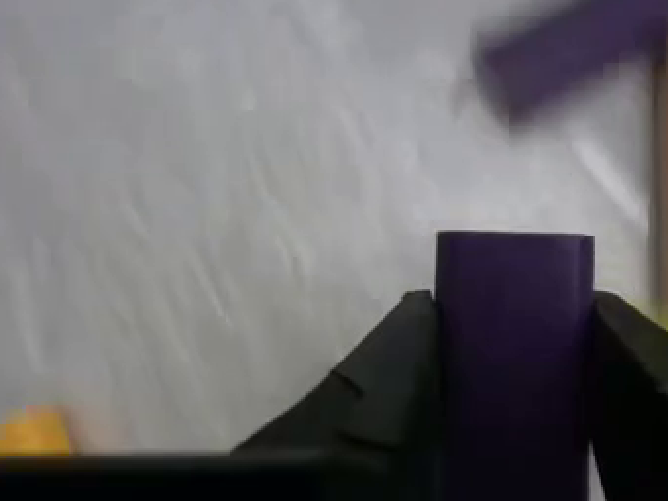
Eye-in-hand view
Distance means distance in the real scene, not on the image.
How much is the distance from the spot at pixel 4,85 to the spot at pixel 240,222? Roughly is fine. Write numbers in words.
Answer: Nine centimetres
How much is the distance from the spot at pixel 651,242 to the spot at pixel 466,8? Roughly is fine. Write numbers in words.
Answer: Eight centimetres
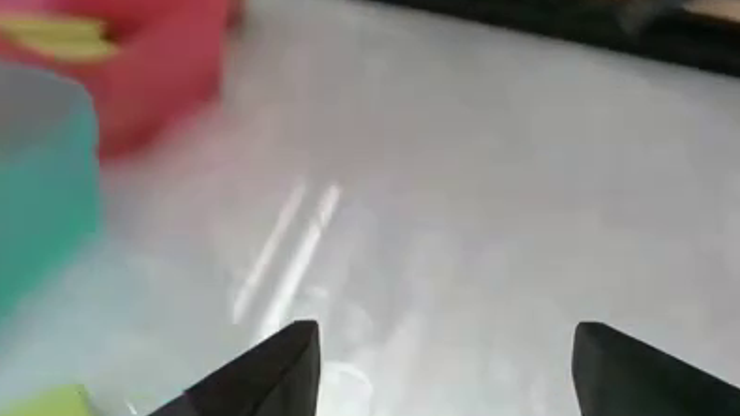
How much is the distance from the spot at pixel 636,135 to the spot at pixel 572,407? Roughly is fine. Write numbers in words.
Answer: Twenty-three centimetres
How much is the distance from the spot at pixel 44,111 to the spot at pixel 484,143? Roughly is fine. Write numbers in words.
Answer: Twenty-five centimetres
